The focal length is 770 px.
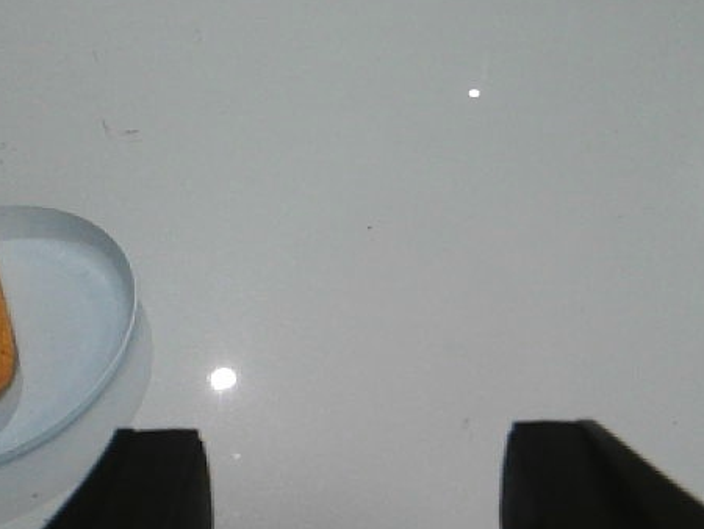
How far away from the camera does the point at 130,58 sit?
2.045ft

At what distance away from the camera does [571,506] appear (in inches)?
3.69

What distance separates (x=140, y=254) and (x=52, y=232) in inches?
2.34

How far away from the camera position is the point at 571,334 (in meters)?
0.45

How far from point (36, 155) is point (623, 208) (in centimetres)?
40.7

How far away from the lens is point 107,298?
46.6 cm

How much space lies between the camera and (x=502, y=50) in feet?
2.05

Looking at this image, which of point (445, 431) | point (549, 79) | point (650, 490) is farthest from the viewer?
point (549, 79)

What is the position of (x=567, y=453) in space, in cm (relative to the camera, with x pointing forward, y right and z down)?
(10.3, 2.9, 2.5)

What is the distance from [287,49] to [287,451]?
0.36 meters

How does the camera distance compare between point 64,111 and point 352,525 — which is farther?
point 64,111

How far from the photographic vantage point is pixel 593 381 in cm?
42.5

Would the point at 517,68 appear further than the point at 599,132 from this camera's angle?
Yes

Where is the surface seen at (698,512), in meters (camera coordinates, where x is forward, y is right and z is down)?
(0.086, 0.038, 0.027)

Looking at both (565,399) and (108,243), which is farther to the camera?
(108,243)

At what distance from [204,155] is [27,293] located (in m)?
0.15

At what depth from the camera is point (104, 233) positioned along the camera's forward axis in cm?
47.6

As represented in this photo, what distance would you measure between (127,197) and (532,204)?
10.71 inches

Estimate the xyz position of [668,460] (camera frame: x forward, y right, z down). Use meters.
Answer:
(0.395, 0.160, 0.099)

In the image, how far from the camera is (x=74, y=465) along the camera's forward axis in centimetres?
39.6

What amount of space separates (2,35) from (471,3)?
1.301ft

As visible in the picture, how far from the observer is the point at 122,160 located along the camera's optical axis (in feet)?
1.79

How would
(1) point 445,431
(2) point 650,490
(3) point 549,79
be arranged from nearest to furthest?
(2) point 650,490 → (1) point 445,431 → (3) point 549,79
